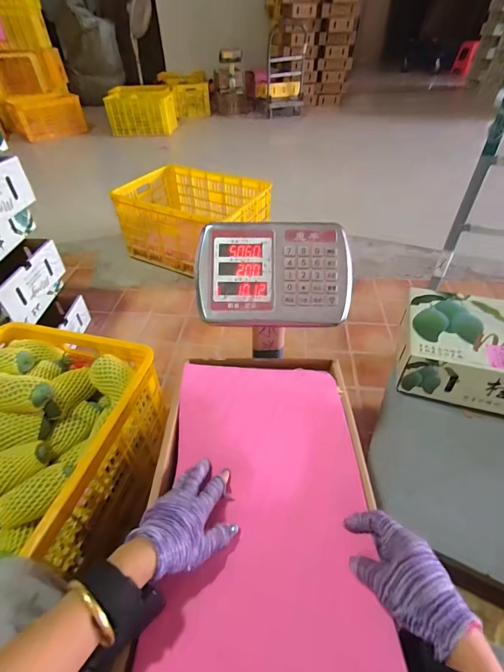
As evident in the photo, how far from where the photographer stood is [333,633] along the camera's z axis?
313mm

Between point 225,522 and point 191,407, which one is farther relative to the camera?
point 191,407

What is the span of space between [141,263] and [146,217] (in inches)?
10.45

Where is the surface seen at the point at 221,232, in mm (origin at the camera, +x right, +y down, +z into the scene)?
(-49, -166, 530)

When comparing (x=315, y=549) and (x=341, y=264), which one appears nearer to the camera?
(x=315, y=549)

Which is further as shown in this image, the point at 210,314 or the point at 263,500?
the point at 210,314

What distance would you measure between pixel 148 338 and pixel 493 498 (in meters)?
1.05

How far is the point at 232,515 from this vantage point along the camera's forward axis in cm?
39.5

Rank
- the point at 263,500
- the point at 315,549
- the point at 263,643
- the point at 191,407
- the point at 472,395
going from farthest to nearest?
the point at 472,395, the point at 191,407, the point at 263,500, the point at 315,549, the point at 263,643

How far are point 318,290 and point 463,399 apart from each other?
1.611 ft

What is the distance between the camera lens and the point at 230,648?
0.31 meters

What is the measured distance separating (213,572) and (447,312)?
75.9 centimetres

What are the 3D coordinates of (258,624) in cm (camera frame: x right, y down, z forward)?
(0.6, 28.5, 32.5)

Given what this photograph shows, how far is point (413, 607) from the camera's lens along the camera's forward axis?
274mm

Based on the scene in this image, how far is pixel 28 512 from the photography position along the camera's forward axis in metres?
0.56

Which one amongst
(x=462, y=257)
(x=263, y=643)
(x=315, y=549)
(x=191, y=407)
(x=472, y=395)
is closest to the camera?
(x=263, y=643)

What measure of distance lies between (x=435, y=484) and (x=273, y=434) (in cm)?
51.6

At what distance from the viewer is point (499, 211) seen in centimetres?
152.8

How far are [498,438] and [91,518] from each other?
83.1cm

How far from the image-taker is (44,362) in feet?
2.42

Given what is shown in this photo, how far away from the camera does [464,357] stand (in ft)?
2.31

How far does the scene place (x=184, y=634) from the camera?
12.48 inches

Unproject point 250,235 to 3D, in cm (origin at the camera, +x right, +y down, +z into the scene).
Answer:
(-0.3, -16.1, 52.9)
